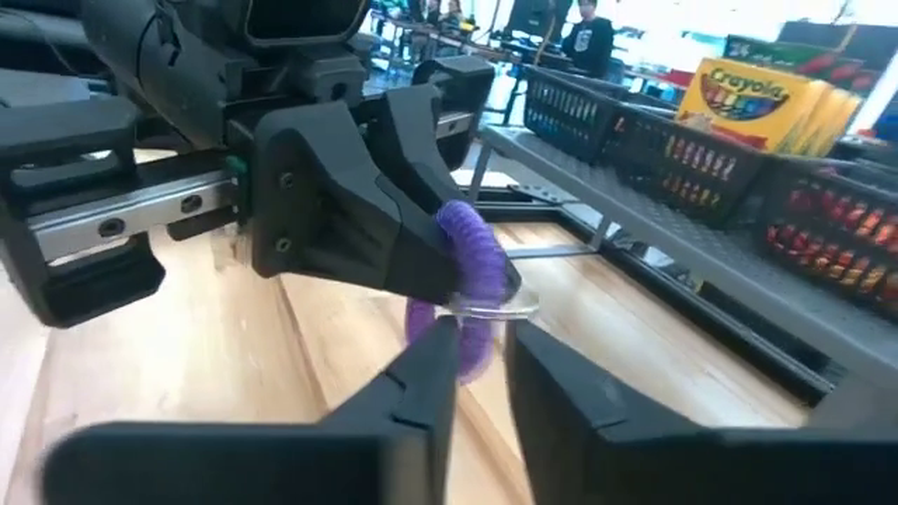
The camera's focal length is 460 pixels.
The yellow-and-green crayon box at pixel (x=749, y=103) on the left side of the tool? (yes/no)
no

Distance the end effector must still advance to draw level with the yellow-and-green crayon box at pixel (x=749, y=103)?
around 22.0 centimetres

